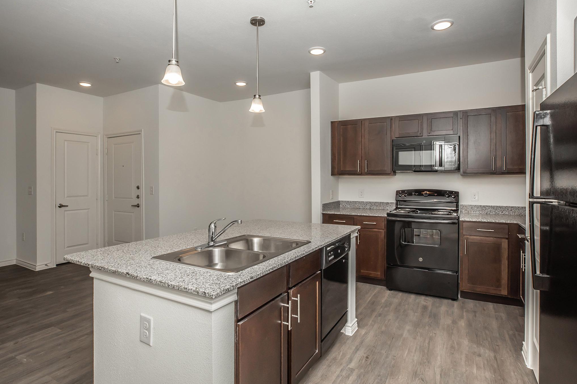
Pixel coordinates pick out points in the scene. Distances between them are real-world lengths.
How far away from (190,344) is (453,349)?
6.84 feet

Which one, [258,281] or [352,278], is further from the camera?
[352,278]

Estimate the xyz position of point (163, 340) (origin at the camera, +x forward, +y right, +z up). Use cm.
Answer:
(153, -56, -67)

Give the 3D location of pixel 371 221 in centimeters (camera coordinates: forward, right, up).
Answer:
(393, 98, -34)

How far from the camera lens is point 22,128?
4.82 metres

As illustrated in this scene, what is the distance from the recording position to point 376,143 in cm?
411

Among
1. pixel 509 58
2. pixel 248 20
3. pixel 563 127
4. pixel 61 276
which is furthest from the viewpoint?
pixel 61 276

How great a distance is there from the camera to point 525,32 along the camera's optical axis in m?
2.46

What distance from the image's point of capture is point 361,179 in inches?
180

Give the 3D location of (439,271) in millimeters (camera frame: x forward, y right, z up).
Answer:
(3567, 1609, -849)

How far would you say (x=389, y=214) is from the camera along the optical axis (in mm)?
3810

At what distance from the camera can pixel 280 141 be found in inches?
206

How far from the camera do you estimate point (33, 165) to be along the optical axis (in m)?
4.68

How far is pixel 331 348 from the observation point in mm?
2563

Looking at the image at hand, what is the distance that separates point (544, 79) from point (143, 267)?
2424 millimetres

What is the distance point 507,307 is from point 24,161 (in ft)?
21.0

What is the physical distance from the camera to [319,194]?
164 inches

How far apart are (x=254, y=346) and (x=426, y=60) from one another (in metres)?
3.51

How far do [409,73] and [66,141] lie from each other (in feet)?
16.4

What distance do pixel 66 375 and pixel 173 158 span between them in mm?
3166

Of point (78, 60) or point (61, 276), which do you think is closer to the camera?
point (78, 60)

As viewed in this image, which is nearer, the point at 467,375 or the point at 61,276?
the point at 467,375

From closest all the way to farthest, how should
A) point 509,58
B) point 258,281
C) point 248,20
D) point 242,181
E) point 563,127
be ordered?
point 563,127
point 258,281
point 248,20
point 509,58
point 242,181
